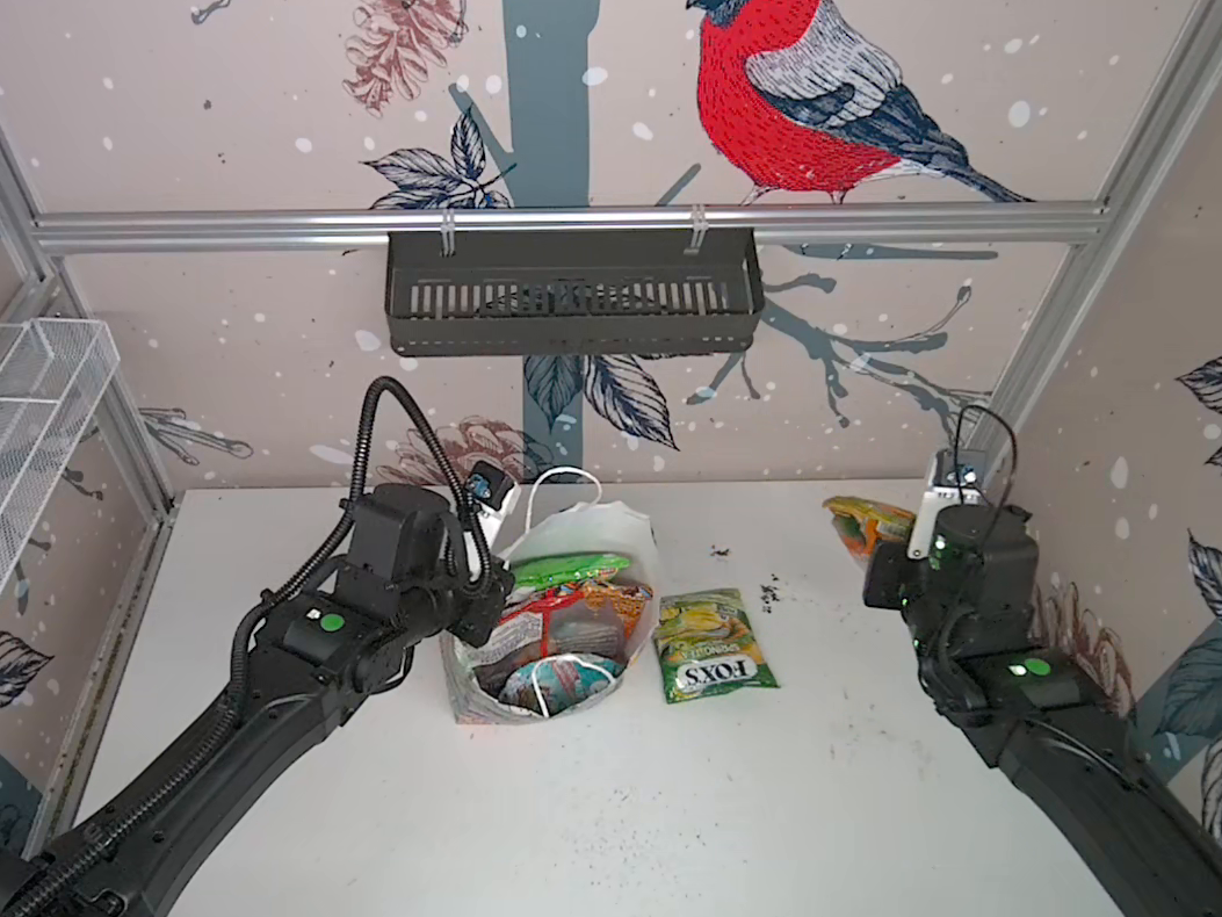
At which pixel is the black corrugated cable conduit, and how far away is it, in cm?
(345, 515), 60.0 cm
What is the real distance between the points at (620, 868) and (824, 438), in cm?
68.9
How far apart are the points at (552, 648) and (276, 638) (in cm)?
42.1
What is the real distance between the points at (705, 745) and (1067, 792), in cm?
49.0
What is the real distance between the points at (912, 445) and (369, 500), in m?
0.94
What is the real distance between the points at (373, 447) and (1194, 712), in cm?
84.3
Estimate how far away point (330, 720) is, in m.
0.54
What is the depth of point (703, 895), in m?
0.87
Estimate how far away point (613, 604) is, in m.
0.89
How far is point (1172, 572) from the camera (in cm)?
83.2
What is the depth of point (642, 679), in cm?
102.3
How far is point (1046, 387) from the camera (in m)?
1.09
